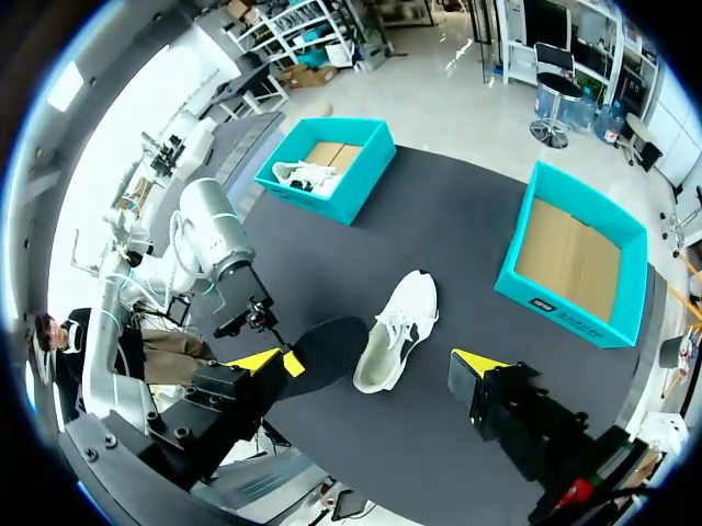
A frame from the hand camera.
Compared to the surface at (414, 176), how much farther from the lens is the surface at (378, 110)? [centimeters] Use a full sentence. Answer: Taking the surface at (414, 176) as the reference, the surface at (378, 110) is farther away by 130.3 cm.
farther from camera: the surface at (289, 292) or the shoe at pixel (402, 327)? Use a full sentence. Answer: Of the surface at (289, 292) and the shoe at pixel (402, 327), the one sitting further away is the surface at (289, 292).
What's the z-distance of the surface at (222, 136) from the camera? [centimeters] Use a full sentence. Answer: The surface at (222, 136) appears at a camera distance of 136.0 cm.
